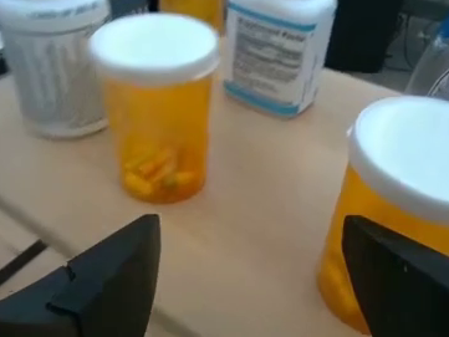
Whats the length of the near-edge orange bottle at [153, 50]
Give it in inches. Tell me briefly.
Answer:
Somewhere around 2.9 inches.
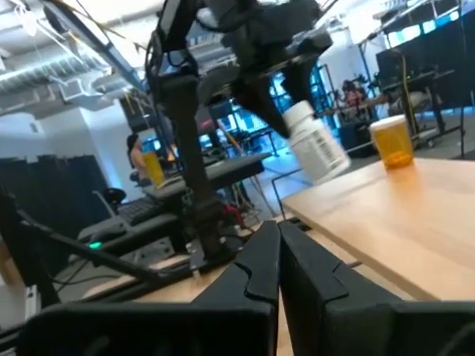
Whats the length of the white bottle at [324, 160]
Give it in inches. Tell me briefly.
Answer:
Somewhere around 3.7 inches.
